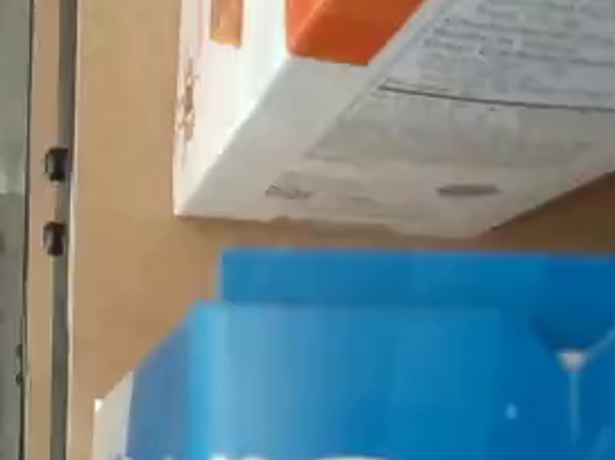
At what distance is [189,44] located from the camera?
29.9 cm

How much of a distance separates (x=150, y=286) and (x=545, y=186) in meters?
0.10

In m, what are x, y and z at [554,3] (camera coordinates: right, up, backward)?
(0.029, 0.026, -0.167)

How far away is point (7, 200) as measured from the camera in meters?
1.03

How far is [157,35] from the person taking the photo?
32.5 cm

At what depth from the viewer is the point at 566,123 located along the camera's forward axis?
0.719 feet

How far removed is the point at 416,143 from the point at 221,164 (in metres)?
0.04

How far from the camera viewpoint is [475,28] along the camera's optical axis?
0.18 m

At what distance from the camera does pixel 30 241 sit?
96.8 centimetres

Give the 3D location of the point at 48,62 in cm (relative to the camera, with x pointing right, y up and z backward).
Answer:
(-18.6, 12.1, -97.8)

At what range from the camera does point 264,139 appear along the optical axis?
23.9 cm

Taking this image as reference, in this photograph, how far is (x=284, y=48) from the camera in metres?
0.20

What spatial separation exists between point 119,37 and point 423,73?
142 mm

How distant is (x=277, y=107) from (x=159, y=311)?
106 millimetres

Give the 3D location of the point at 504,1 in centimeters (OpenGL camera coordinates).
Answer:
(2.3, 2.7, -16.6)

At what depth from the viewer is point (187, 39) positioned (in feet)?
1.00

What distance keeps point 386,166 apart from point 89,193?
89 mm

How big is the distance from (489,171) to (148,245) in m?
0.10
